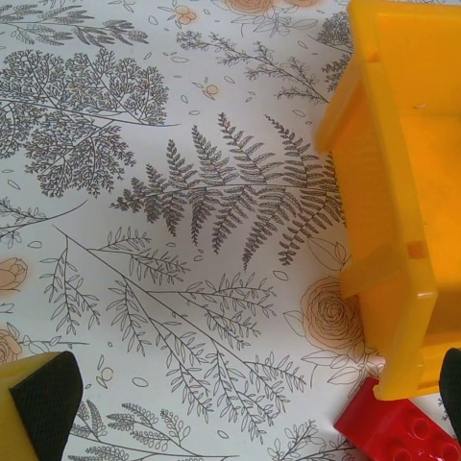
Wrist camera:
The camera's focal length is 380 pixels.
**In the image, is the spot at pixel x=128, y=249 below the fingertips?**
no

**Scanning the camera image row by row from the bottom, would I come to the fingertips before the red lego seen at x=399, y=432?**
no

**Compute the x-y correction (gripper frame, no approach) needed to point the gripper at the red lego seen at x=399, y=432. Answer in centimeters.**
6.5 right / 8.6 down

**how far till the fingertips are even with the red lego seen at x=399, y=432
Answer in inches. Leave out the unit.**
1.7

